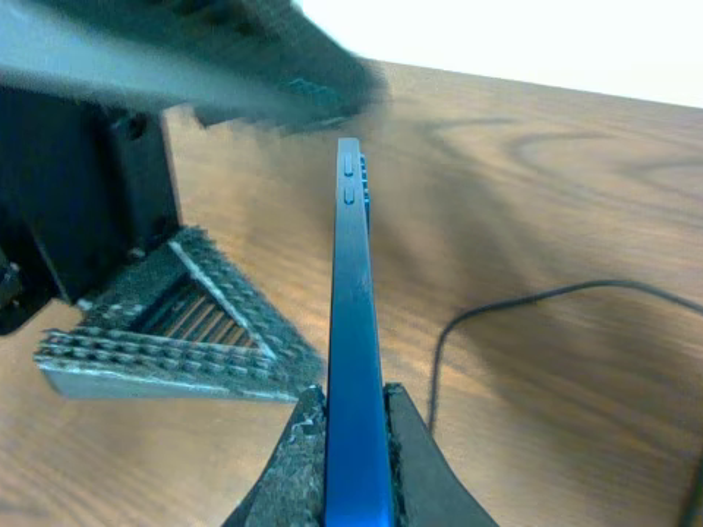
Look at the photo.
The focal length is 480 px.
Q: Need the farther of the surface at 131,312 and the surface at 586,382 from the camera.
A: the surface at 586,382
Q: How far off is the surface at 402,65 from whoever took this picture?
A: 54.4 cm
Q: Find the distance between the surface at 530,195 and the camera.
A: 42.9 cm
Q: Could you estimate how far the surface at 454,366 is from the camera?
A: 35.5 cm
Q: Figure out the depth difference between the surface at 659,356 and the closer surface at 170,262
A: 18.0 cm
